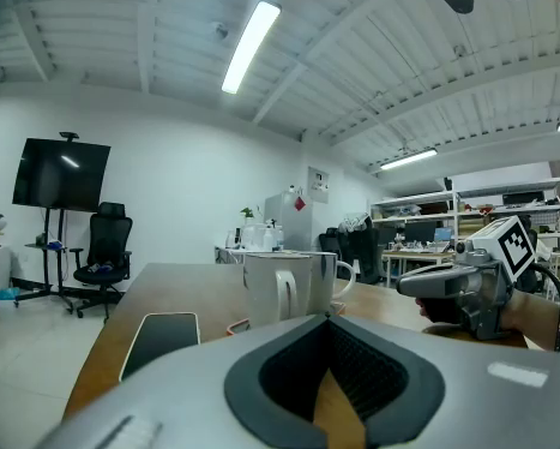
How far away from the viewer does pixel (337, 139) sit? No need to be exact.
I'd say 3.3m.
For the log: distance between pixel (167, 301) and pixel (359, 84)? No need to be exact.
Just about 2.9m.
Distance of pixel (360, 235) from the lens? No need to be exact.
I'd say 1.9m.
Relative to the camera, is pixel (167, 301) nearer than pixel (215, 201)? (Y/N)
Y.
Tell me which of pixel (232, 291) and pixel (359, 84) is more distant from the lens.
That would be pixel (359, 84).
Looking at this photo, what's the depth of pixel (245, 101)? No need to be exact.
Around 2.7m.
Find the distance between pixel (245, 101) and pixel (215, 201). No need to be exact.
Roughly 1.7m in a straight line.
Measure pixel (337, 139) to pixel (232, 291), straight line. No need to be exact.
roughly 3.7m
